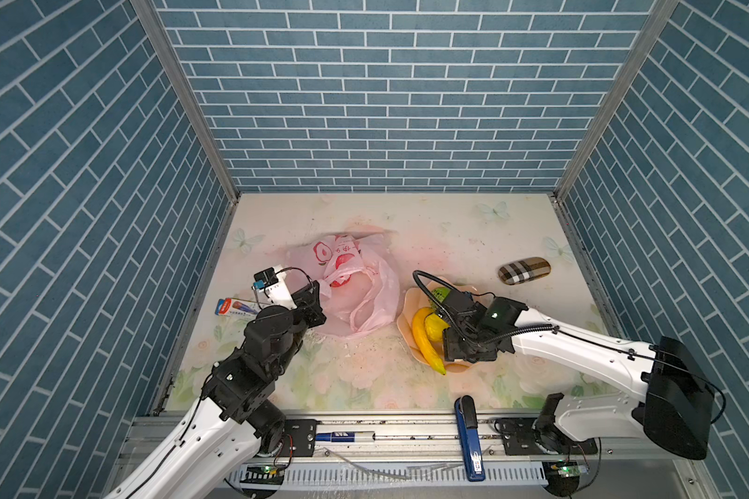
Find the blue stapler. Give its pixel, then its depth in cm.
(465, 405), 76.4 cm
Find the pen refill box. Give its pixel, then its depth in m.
(223, 305), 0.942 m
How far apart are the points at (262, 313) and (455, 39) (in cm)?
77.5
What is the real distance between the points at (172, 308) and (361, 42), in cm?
85.2
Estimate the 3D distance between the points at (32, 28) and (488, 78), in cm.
93.8
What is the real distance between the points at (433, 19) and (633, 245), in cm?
77.7
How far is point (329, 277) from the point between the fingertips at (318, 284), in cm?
11.7
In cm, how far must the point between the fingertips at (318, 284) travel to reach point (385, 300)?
19.1
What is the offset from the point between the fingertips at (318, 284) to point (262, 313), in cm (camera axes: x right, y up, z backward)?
-5.0, -1.2, 19.7
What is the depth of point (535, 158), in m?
1.158
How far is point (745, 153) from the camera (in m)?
0.632
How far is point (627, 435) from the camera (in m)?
0.526
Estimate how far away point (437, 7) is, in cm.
80.8
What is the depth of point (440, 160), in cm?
116.2
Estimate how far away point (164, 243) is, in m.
0.885
